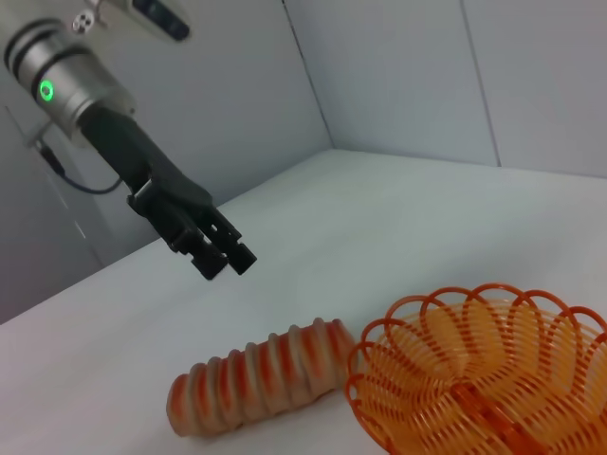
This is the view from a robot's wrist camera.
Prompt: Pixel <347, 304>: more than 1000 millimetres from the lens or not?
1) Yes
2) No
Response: 2

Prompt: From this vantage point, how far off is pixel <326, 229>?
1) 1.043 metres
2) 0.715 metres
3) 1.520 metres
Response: 2

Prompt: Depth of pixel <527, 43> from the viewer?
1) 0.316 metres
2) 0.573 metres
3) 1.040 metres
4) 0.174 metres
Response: 2

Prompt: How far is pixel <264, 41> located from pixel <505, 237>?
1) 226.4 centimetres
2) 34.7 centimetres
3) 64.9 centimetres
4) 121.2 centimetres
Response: 3

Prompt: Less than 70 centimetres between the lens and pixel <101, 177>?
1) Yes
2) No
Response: 2

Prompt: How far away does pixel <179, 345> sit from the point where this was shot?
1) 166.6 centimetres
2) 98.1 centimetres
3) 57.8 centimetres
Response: 3

